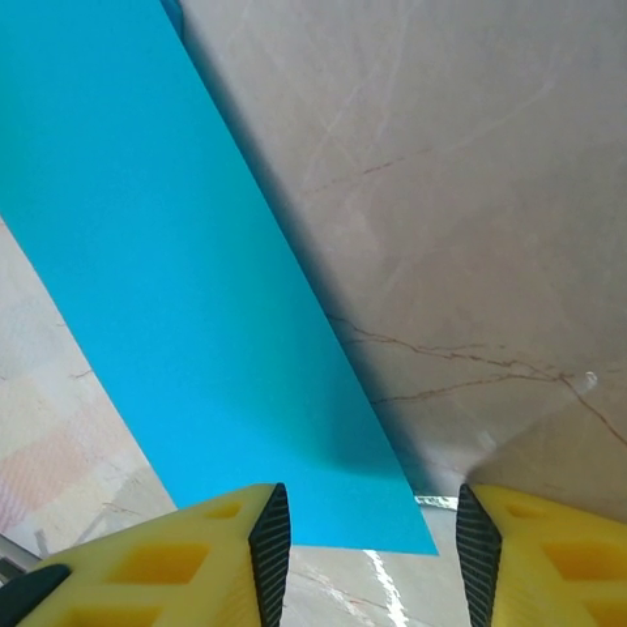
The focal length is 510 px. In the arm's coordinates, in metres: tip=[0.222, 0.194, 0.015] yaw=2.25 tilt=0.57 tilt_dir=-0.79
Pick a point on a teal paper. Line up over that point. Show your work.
Teal paper: pixel (93, 137)
Where the gripper would land: (392, 483)
Gap right in the image ≈ -0.069 m
Gap up in the image ≈ 0.057 m
Image right, in the arm's axes = (cos(yaw), sin(yaw)) = (cos(2.25), sin(2.25)) = (-0.628, 0.778)
Image up, in the arm's axes = (-sin(yaw), cos(yaw)) = (-0.778, -0.628)
Move = gap right * image right + gap up * image up = -0.069 * (-0.628, 0.778) + 0.057 * (-0.778, -0.628) = (-0.001, -0.089) m
Goal = tip + move = (0.222, 0.194) + (-0.001, -0.089) = (0.221, 0.105) m
Length of the move = sqrt((-0.001)^2 + (-0.089)^2) = 0.089 m
Already lined up (within 0.02 m)? 0.089 >= 0.02, so no
